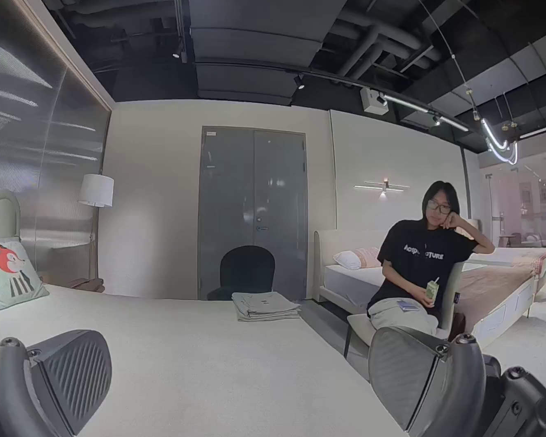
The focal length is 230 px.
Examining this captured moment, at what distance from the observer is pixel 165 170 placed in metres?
2.762

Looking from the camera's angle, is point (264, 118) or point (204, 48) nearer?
point (204, 48)

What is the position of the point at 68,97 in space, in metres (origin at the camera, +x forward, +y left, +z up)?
(1.556, 2.088, 1.286)

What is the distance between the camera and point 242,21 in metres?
1.618

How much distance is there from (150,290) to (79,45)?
399.9 cm

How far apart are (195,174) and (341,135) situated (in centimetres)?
226.2

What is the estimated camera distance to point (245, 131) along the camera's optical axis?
3.060 metres

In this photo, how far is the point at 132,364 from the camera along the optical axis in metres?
0.519

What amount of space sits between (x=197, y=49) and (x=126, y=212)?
216.3 cm

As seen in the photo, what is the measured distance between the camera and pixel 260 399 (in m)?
0.463

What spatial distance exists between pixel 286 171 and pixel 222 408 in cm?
296.2

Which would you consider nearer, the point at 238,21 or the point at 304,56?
the point at 238,21

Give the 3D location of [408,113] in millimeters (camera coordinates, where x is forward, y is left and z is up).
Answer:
(3549, -2523, 1864)

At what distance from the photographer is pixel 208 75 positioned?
2.461 m

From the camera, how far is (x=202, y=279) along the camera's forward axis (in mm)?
2817

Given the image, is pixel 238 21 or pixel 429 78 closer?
pixel 238 21

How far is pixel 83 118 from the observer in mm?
1946

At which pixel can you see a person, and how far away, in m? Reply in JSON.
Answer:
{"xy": [417, 276], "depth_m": 1.076}
